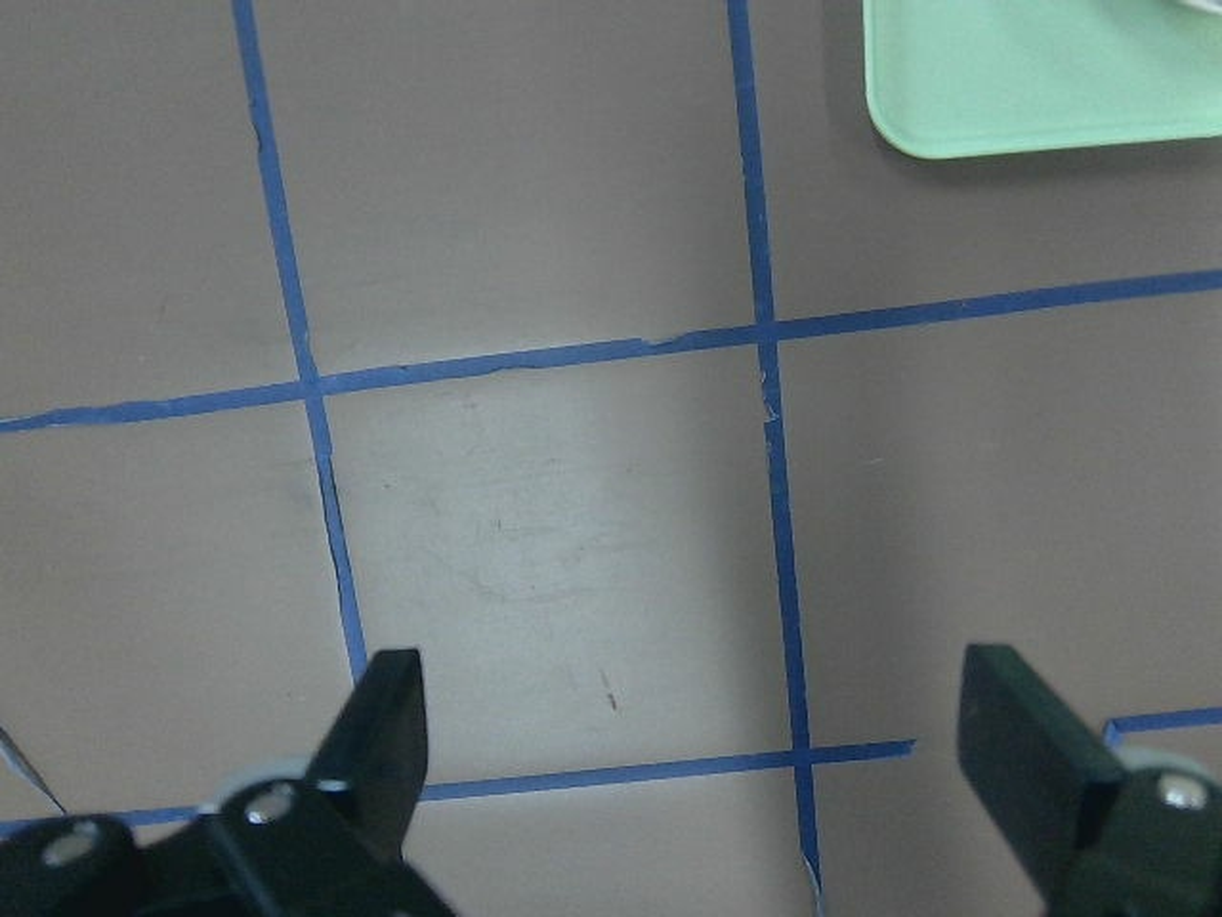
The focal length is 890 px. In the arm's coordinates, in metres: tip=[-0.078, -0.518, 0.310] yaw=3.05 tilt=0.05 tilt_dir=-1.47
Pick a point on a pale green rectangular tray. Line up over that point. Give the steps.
Pale green rectangular tray: pixel (969, 77)
Going straight down, the gripper lands at: (667, 434)
Gap right in the image ≈ 0.147 m
Gap up in the image ≈ 0.174 m
Image right, in the arm's axes = (cos(yaw), sin(yaw)) = (cos(3.05), sin(3.05)) = (-0.996, 0.091)
Image up, in the arm's axes = (-sin(yaw), cos(yaw)) = (-0.091, -0.996)
Move = gap right × image right + gap up × image up = 0.147 × (-0.996, 0.091) + 0.174 × (-0.091, -0.996) = (-0.162, -0.160) m
Target = tip + move = (-0.078, -0.518) + (-0.162, -0.160) = (-0.240, -0.678) m
Distance to move = √((-0.162)² + (-0.160)²) = 0.228 m
Lined up to begin with (within 0.02 m)? 0.228 ≥ 0.02, so no
